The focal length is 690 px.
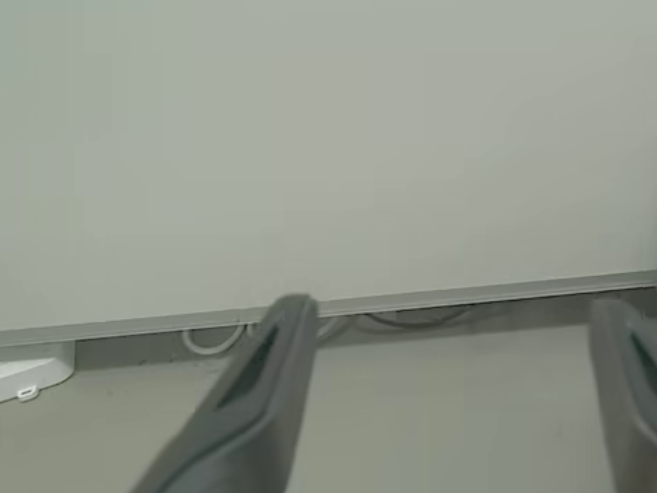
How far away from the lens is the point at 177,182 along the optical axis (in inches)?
24.78

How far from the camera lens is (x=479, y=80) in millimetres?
539

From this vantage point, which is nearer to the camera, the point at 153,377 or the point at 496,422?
the point at 496,422

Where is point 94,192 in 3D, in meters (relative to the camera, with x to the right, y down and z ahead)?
(-0.199, -0.046, 0.645)

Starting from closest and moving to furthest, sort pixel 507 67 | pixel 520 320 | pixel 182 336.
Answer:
pixel 507 67 → pixel 520 320 → pixel 182 336

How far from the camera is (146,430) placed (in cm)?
70.8

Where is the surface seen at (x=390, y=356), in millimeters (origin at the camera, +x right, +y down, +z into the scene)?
(65, 116, 719)

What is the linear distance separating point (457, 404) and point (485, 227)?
6.81 inches

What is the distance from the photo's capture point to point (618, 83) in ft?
1.719

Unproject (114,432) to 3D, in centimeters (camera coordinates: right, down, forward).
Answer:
(-20.8, 18.4, 71.5)

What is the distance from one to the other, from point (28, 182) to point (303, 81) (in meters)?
0.263

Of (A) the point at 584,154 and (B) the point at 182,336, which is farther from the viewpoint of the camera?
(B) the point at 182,336

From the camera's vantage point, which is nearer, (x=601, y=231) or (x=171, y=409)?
(x=601, y=231)

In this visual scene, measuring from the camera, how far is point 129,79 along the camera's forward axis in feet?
1.904

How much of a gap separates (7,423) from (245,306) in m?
0.281

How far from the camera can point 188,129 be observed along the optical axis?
59.9 centimetres

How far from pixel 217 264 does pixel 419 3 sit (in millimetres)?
306

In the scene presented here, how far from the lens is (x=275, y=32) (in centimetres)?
54.2

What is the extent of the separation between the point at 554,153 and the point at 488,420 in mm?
252

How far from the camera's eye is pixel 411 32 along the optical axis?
52.7cm

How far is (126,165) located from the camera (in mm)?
626

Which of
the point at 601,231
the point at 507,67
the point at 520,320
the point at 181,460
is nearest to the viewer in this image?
the point at 181,460

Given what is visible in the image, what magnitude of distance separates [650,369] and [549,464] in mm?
531
